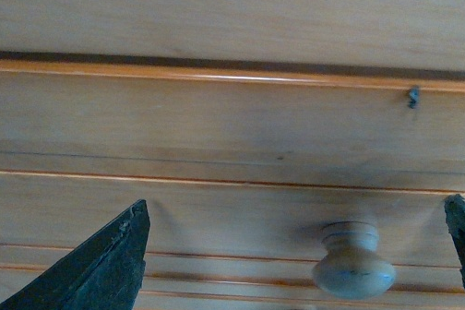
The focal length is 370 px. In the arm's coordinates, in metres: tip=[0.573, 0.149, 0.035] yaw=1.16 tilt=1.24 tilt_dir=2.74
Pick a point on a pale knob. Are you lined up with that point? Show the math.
Pale knob: pixel (352, 258)
Spot straight below the gripper: (290, 209)
Offset right in the picture ≈ 0.018 m
Offset up in the picture ≈ -0.007 m
Picture right, in the arm's axes = (cos(yaw), sin(yaw)) = (cos(1.16), sin(1.16)) = (0.399, 0.917)
Picture up, in the arm's axes = (-sin(yaw), cos(yaw)) = (-0.917, 0.399)
Move = offset right × picture right + offset up × picture up = 0.018 × (0.399, 0.917) + (-0.007) × (-0.917, 0.399) = (0.014, 0.014) m
Goal = tip + move = (0.573, 0.149) + (0.014, 0.014) = (0.587, 0.163) m
Distance to move = √(0.014² + 0.014²) = 0.01980 m
Lined up (within 0.02 m)? 0.01980 < 0.02, so yes
